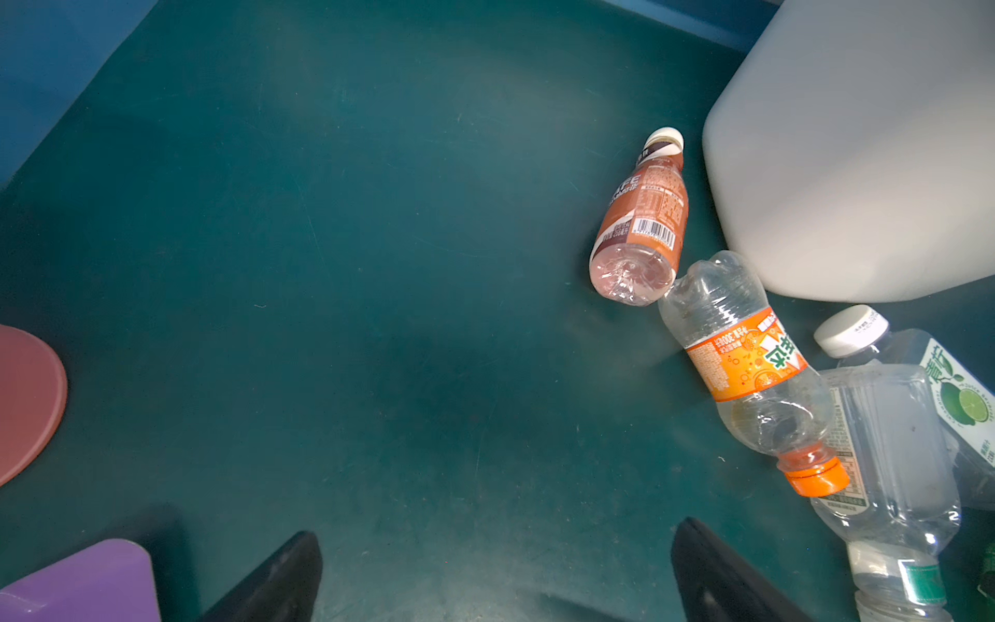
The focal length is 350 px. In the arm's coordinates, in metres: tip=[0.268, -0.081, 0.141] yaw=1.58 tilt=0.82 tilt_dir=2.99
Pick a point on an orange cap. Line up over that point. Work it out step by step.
Orange cap: at (820, 480)
Where the gripper would land: (450, 494)
Offset right in the picture: about 0.230 m
Offset up in the picture: about 0.006 m
Picture right, in the arm's axes = (cos(yaw), sin(yaw)) = (cos(1.58), sin(1.58)) = (-0.009, 1.000)
Picture up, in the arm's axes = (-sin(yaw), cos(yaw)) = (-1.000, -0.009)
Move = offset right * picture right + offset up * picture up = 0.230 * (-0.009, 1.000) + 0.006 * (-1.000, -0.009) = (-0.008, 0.230) m
Goal = tip + move = (0.268, -0.081) + (-0.008, 0.230) = (0.260, 0.149) m
Distance to move = sqrt((-0.008)^2 + 0.230^2) = 0.230 m
Lined up before moving (within 0.02 m)? 0.230 >= 0.02, so no
